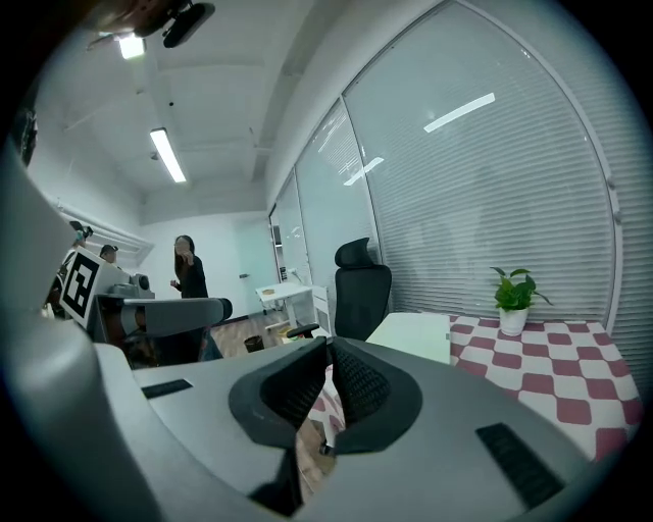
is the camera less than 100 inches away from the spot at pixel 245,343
yep
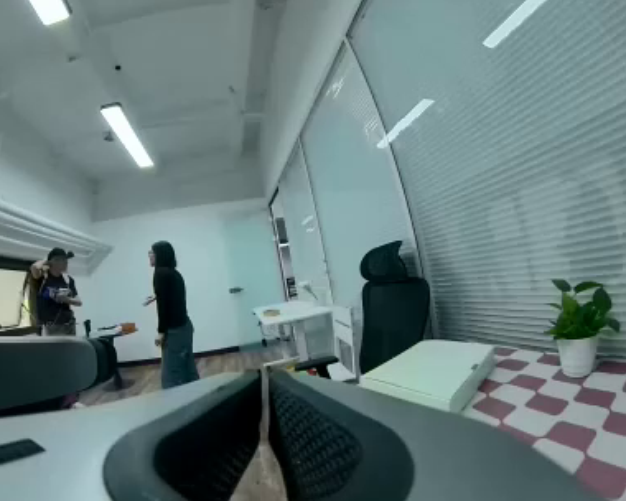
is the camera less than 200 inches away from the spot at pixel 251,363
yep
